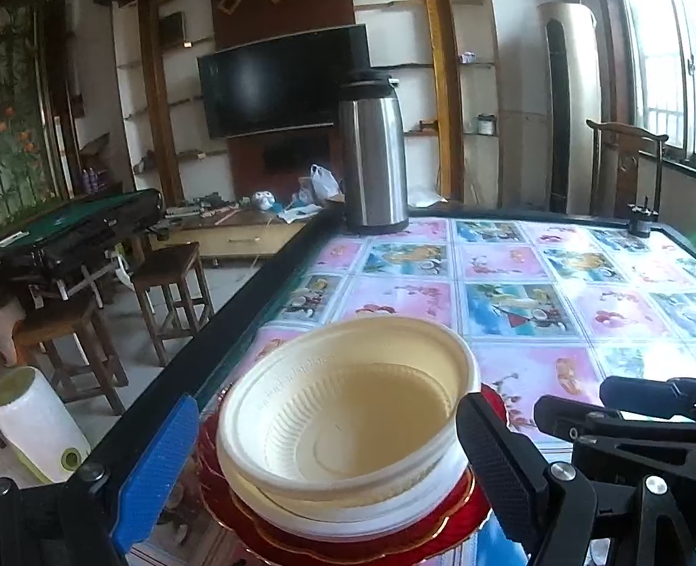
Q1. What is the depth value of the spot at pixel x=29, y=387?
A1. 85 centimeters

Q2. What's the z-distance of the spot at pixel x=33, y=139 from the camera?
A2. 206 centimeters

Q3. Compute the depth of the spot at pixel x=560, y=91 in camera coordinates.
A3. 169 centimeters

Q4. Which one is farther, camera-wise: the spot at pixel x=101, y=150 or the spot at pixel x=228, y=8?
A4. The spot at pixel x=101, y=150

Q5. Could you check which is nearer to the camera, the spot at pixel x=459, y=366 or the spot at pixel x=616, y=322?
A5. The spot at pixel x=459, y=366

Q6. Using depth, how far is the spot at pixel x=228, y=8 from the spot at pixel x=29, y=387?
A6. 273 centimeters

